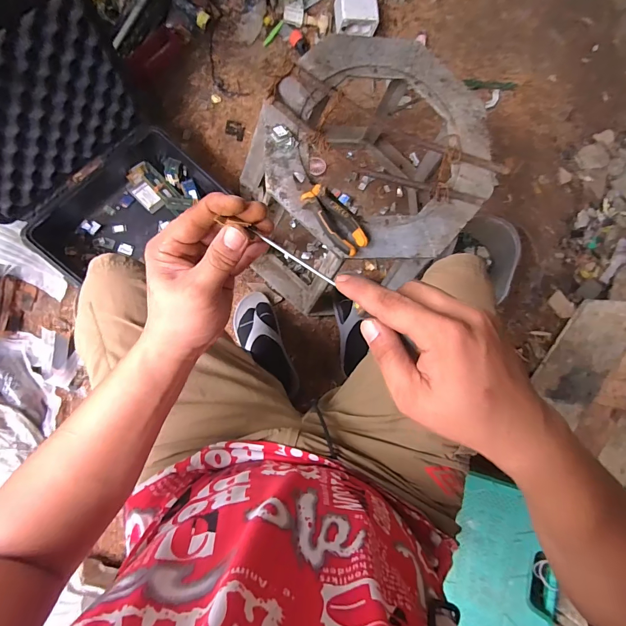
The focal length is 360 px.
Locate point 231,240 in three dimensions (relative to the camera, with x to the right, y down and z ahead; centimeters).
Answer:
(-5.6, -4.9, 24.2)

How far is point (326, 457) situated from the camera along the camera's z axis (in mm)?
387

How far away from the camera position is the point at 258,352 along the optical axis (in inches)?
32.74

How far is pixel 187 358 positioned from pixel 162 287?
6.3 centimetres

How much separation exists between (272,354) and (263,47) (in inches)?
33.39

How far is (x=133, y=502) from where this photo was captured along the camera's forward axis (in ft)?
1.27

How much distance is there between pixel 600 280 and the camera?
1.12 metres

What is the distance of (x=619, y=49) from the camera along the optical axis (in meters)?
1.18

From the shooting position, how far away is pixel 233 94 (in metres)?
0.95

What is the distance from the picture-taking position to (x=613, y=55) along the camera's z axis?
46.97 inches

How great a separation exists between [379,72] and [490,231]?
1.618ft

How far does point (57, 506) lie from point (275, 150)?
527 mm

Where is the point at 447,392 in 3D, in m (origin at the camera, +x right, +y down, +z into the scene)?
(0.077, 0.045, 0.205)

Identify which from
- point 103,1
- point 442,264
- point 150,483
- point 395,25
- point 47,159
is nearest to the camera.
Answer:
point 150,483

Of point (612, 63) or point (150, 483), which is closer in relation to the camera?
point (150, 483)

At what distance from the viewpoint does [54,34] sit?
0.58 m

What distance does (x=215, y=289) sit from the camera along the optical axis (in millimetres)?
252

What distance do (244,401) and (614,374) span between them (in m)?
0.83

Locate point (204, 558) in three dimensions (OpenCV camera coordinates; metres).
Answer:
(-0.078, 0.178, 0.258)

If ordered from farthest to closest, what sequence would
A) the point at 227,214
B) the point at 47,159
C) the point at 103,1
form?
the point at 103,1 > the point at 47,159 > the point at 227,214

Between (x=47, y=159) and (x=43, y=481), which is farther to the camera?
(x=47, y=159)

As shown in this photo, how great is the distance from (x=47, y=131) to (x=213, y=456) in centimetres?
67.8

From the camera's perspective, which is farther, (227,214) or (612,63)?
(612,63)
